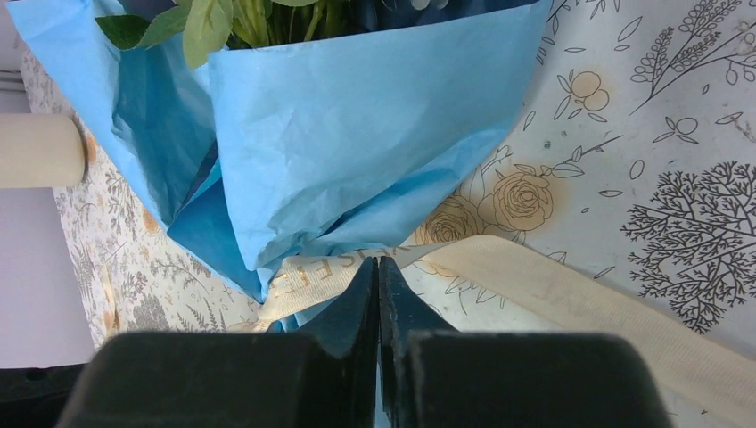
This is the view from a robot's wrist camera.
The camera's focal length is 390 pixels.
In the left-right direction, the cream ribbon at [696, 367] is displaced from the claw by 116 mm to the right.
